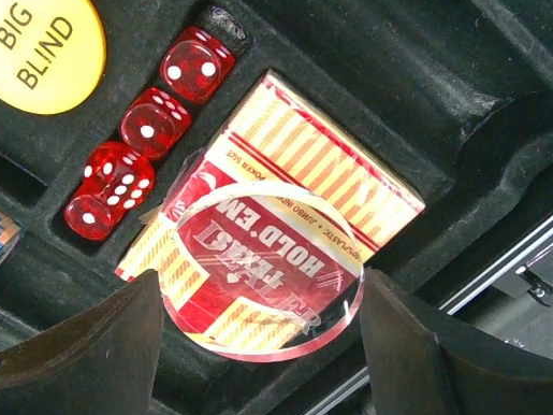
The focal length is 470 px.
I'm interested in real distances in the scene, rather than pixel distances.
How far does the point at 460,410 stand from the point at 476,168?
9.6 cm

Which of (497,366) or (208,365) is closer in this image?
(497,366)

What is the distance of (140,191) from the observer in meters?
0.160

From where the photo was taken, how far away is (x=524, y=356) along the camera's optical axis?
7.6 cm

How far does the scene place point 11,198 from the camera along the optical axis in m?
0.163

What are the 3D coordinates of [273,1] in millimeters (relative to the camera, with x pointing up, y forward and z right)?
(63, 143, -1)

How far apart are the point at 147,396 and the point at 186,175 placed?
6.8 cm

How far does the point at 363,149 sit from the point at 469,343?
76 mm

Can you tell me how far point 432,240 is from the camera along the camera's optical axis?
0.145 m

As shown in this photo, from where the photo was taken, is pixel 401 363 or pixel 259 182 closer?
pixel 401 363

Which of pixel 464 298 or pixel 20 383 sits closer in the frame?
pixel 20 383

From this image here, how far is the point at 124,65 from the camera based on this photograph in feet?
0.514

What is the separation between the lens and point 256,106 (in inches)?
5.45

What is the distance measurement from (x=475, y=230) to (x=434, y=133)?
38 mm

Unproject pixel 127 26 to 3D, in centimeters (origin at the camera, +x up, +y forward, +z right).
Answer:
(5.9, 15.2, -4.9)

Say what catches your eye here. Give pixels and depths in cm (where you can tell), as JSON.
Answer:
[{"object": "red-yellow card box", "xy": [331, 163], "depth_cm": 14.5}, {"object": "clear disc", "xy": [265, 275]}, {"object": "yellow disc", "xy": [30, 36], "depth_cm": 15.1}]

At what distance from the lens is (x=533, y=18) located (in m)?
0.143

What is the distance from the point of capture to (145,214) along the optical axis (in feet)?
0.548
